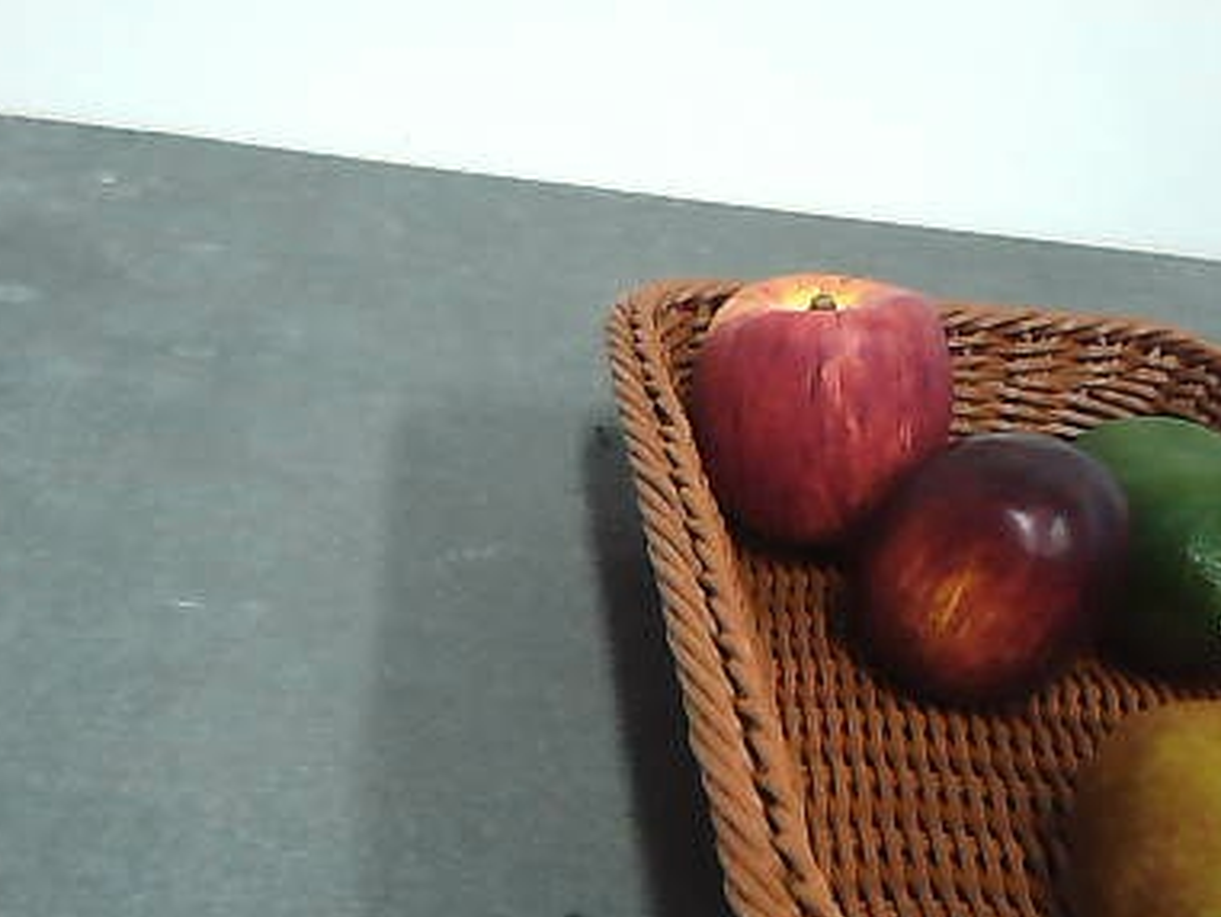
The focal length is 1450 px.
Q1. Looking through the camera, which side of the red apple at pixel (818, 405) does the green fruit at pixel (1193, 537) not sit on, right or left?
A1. Left.

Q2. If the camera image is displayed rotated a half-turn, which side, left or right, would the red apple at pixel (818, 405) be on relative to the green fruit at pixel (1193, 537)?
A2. Right.

